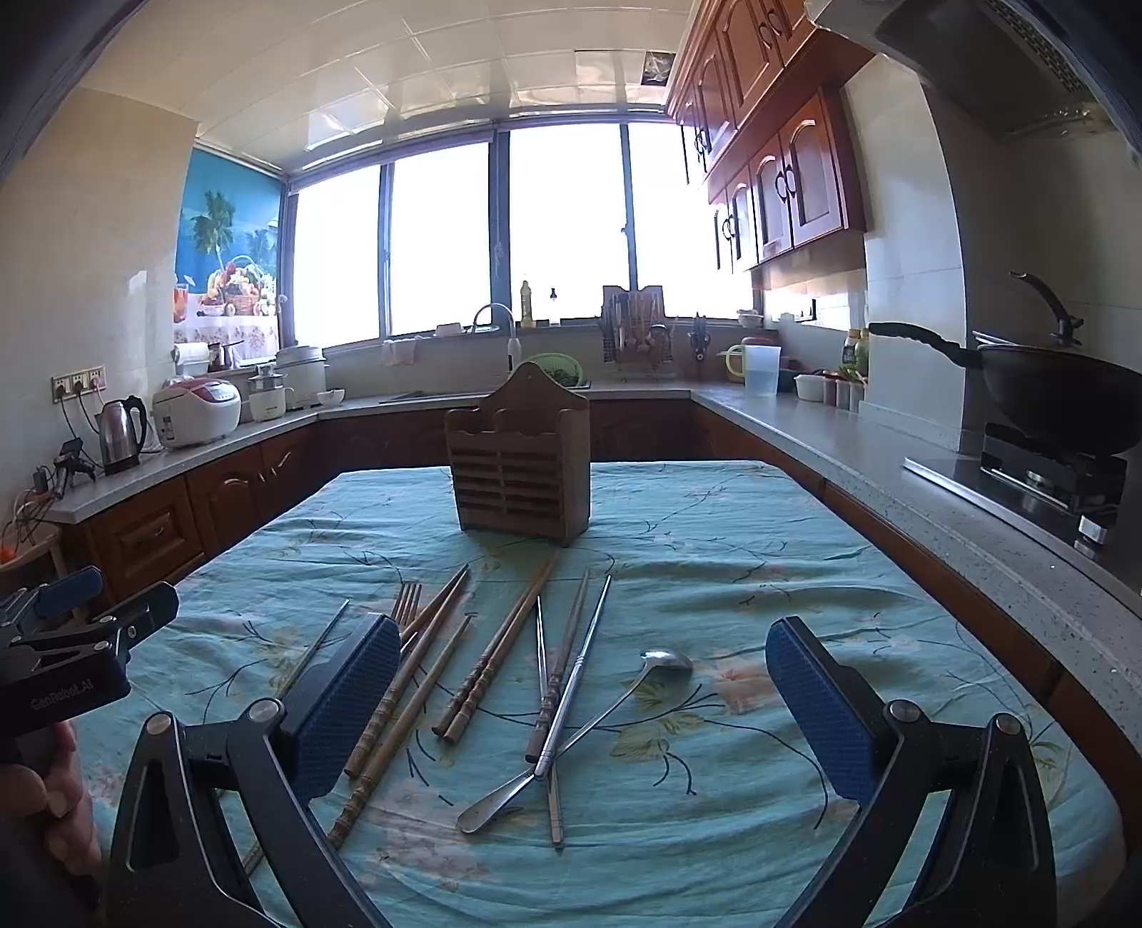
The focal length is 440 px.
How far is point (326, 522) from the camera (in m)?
0.525
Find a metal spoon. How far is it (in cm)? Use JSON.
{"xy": [660, 659], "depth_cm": 26.8}
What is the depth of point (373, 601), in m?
0.348
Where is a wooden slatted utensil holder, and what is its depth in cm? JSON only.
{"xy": [521, 449], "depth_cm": 43.9}
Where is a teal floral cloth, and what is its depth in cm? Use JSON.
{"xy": [704, 813], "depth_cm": 15.7}
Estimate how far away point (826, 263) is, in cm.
112.9
